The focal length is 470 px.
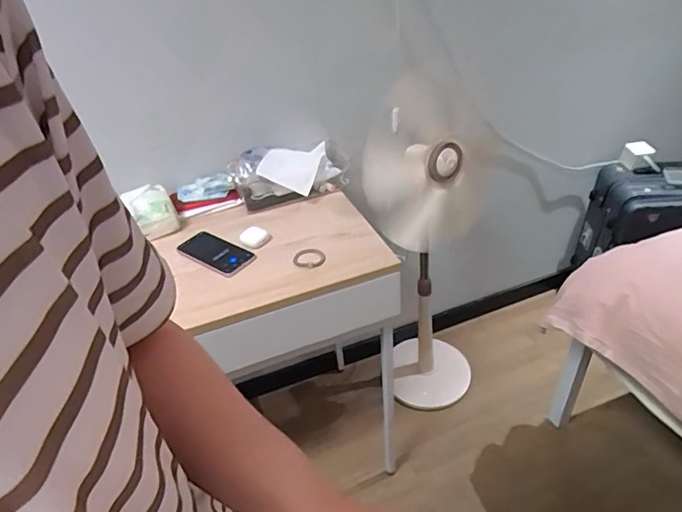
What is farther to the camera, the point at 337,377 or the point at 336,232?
the point at 337,377

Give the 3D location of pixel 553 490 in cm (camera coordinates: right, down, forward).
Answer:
(54.4, 60.1, 120.5)

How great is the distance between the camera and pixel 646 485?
3.679 feet

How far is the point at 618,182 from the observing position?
1.373 metres

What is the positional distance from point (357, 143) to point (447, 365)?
0.788 meters

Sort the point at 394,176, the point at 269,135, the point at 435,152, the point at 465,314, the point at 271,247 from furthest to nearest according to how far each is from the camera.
the point at 465,314, the point at 269,135, the point at 394,176, the point at 435,152, the point at 271,247

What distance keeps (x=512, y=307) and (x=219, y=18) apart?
1306mm

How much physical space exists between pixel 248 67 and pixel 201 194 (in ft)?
1.362

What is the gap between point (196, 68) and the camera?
1.291 meters

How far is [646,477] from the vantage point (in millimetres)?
1134

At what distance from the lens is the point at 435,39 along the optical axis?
44.80 inches

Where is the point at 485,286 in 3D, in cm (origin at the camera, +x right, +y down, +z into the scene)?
(50.2, 10.8, 164.3)

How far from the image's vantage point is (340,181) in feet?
3.493

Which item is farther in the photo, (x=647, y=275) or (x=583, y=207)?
(x=583, y=207)

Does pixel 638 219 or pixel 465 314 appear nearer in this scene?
pixel 638 219

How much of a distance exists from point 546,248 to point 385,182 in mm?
821

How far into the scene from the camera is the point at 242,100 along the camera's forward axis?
1271mm

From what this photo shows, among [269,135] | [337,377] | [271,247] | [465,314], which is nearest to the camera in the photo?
[271,247]

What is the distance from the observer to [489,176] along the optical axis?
148.3 centimetres

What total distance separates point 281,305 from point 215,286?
4.89 inches

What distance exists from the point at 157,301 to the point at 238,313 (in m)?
0.456

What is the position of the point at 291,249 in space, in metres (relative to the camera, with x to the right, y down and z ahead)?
(-0.093, -0.012, 0.879)

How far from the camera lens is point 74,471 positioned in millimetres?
167
